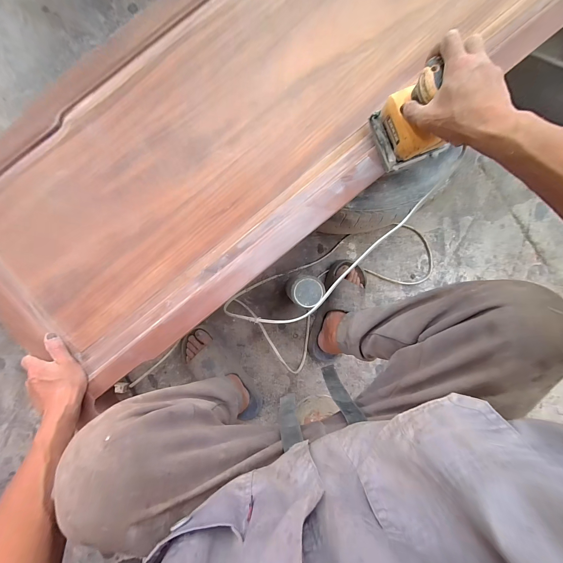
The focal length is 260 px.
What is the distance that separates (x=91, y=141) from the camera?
0.450 meters

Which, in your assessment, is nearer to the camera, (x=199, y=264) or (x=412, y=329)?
(x=412, y=329)

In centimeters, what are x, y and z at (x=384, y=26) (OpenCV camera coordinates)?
(19.3, -47.4, 47.5)

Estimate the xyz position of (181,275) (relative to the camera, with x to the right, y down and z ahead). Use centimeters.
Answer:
(-17.9, -1.2, 45.7)

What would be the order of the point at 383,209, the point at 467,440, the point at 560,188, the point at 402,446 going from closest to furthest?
the point at 467,440 → the point at 402,446 → the point at 560,188 → the point at 383,209

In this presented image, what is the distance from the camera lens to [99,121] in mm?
451

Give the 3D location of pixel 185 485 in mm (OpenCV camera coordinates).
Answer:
(-102, 218, 273)

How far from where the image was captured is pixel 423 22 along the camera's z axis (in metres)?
0.477

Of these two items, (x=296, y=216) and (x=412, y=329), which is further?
(x=296, y=216)

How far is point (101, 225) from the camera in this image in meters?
0.447

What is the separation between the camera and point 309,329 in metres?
0.728

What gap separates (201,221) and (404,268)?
592mm

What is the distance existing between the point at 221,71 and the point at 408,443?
602mm

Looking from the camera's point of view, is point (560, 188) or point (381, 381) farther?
point (381, 381)

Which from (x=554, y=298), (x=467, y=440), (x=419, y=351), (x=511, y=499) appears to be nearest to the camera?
(x=511, y=499)

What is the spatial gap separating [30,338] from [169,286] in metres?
0.259

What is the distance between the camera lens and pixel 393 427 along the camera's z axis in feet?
0.732

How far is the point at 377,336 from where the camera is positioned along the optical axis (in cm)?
48.4

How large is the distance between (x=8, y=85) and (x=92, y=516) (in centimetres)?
104.1

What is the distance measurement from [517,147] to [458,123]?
2.84 inches

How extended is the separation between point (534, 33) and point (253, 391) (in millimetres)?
990

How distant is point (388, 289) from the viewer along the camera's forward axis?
0.750 m

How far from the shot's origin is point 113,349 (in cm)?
44.9
